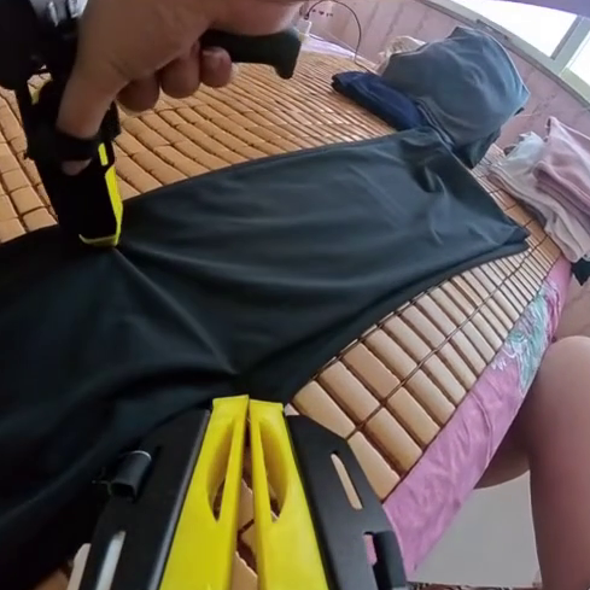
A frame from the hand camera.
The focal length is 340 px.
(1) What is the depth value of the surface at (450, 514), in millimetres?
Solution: About 193 mm
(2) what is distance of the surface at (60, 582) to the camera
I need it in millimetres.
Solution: About 85 mm
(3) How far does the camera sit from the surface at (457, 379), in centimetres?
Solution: About 23.6 cm
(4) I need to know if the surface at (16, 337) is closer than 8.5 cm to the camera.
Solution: No
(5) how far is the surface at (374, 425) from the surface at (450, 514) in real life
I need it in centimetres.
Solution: About 10.0 cm
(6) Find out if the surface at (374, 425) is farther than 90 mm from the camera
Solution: Yes
